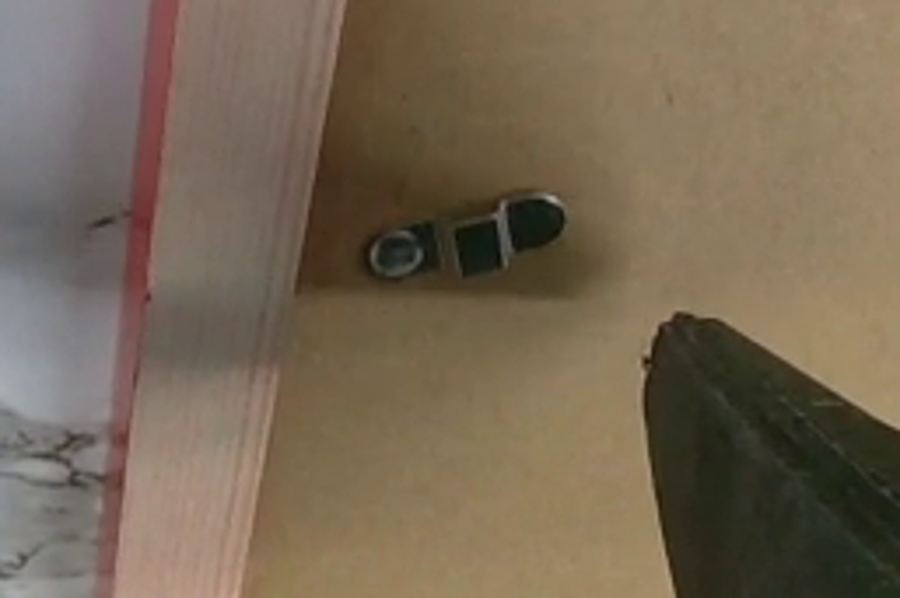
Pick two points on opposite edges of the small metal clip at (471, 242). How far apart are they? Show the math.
Physical size: about 2.4 cm
Edges: (370, 270), (566, 217)
Size in pixels = sqrt((566 - 370)^2 + (270 - 217)^2) = 203 px
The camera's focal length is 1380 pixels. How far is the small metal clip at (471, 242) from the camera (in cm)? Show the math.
Depth = focal length * physical size / size in pixels = 1380 * 2.4 / 203 = 16.3 cm
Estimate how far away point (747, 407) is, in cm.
11.3
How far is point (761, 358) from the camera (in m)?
0.125
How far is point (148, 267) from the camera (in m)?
0.145
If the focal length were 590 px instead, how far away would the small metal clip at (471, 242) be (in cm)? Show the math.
Depth = focal length * physical size / size in pixels = 590 * 2.4 / 203 = 7.0 cm
